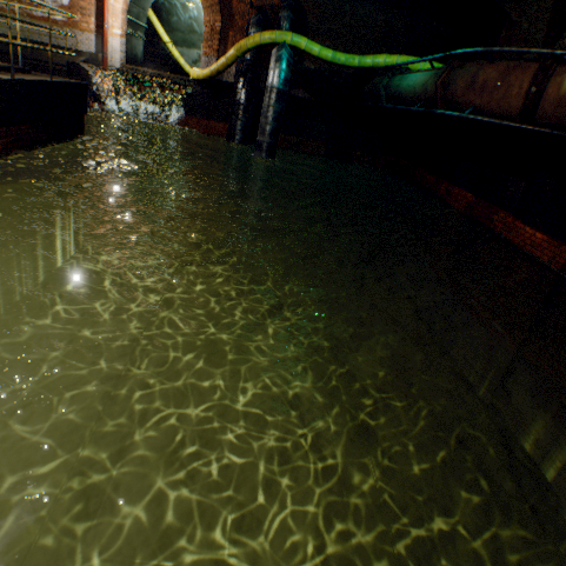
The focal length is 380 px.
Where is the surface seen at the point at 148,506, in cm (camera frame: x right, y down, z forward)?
(-204, 336, 591)

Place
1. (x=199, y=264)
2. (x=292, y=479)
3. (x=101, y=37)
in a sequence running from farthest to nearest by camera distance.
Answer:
(x=101, y=37)
(x=199, y=264)
(x=292, y=479)

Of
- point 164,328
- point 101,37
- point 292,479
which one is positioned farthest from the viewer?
point 101,37

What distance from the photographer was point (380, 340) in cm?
1049

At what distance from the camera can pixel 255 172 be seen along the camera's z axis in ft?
37.9

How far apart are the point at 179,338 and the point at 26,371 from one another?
3210 millimetres

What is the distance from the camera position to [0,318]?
7.15 m

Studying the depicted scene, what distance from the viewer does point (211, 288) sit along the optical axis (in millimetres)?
11983

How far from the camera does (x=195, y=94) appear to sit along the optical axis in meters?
12.9

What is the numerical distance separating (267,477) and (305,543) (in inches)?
45.4

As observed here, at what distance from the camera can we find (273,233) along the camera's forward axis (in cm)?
1520

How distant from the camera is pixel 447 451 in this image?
737 cm

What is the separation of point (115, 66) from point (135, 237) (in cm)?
723

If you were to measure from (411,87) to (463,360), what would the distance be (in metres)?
6.65

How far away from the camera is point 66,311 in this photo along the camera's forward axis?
8.47 meters

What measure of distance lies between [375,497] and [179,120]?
42.2 feet

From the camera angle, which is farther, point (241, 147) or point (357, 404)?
point (241, 147)

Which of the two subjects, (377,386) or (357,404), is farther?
(377,386)

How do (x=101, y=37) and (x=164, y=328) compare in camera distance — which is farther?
(x=101, y=37)

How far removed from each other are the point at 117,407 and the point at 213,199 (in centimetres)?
954

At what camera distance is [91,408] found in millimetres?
6838

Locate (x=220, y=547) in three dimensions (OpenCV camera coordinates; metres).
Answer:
(-0.89, 3.73, 5.61)

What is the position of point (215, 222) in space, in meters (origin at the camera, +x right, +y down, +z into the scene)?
(-2.71, -2.45, 14.92)
